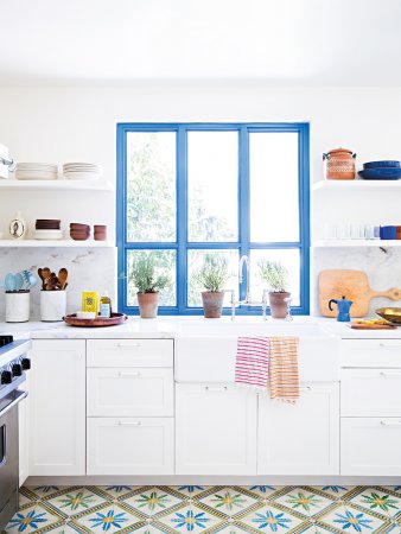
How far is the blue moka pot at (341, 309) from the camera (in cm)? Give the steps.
Edge pixels: (343, 296), (343, 322)
Real size across the view ≈ 18.3 cm
Size in the image = 322 - 296 = 26 px
Focal length ≈ 490 px
Depth = focal length * real size / size in the image = 490 * 18.3 / 26 = 344.9 cm
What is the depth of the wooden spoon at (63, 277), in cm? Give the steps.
Edge pixels: (62, 267), (62, 290)
Real size across the view ≈ 16.3 cm
Size in the image = 290 - 267 = 23 px
Depth = focal length * real size / size in the image = 490 * 16.3 / 23 = 347.3 cm
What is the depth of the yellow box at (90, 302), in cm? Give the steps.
Edge pixels: (94, 291), (94, 316)
Real size across the view ≈ 16.9 cm
Size in the image = 316 - 291 = 25 px
Depth = focal length * real size / size in the image = 490 * 16.9 / 25 = 331.2 cm
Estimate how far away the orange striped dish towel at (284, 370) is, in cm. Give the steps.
Edge pixels: (283, 337), (284, 401)
Real size across the view ≈ 38.3 cm
Size in the image = sqrt((284 - 283)^2 + (401 - 337)^2) = 64 px
Depth = focal length * real size / size in the image = 490 * 38.3 / 64 = 293.2 cm
